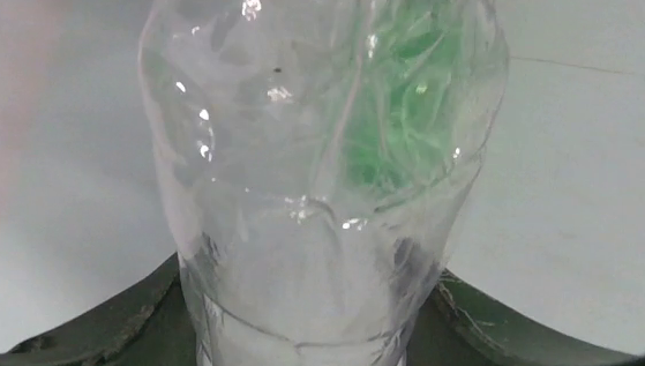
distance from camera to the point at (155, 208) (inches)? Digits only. 17.7
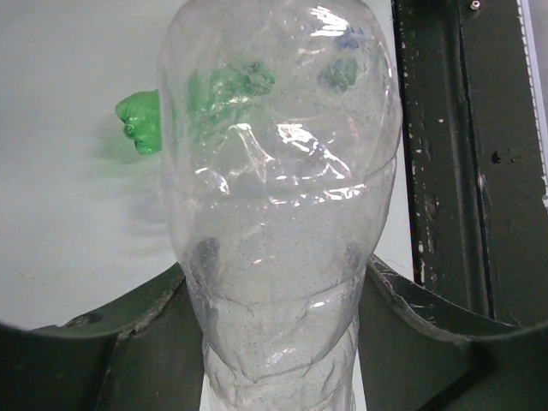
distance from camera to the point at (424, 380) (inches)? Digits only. 2.4
